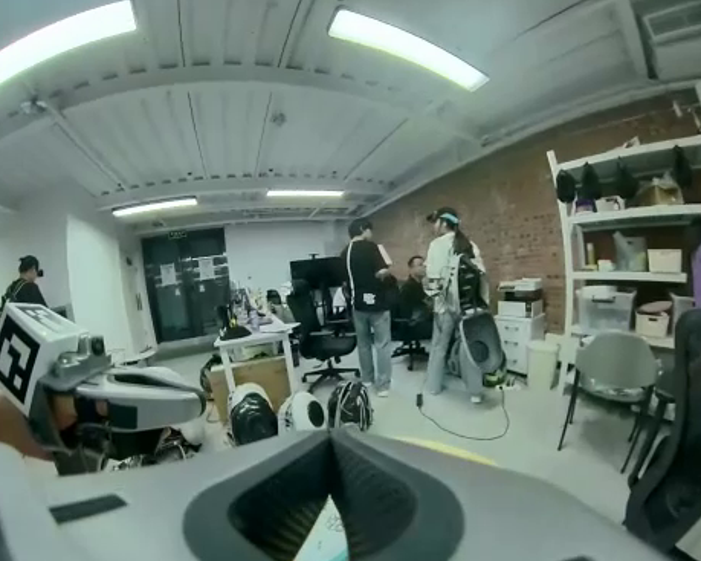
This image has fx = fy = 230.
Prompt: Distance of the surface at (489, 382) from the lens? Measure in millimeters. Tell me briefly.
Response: The camera sees the surface at (489, 382) at a depth of 1881 millimeters.

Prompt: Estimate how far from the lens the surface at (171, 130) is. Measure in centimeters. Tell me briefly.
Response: From the viewpoint of this photo, the surface at (171, 130) is 186.0 centimeters away.

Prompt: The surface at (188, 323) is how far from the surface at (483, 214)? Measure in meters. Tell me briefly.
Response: Measured in 3D, the distance from the surface at (483, 214) to the surface at (188, 323) is 5.709 meters.

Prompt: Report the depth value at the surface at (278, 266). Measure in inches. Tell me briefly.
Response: The estimated depth of the surface at (278, 266) from the camera is 190.8 inches.

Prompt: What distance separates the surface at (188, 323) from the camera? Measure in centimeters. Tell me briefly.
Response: Measured from the camera, the surface at (188, 323) is 425.3 centimeters away.

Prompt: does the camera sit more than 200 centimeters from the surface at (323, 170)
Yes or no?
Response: Yes.

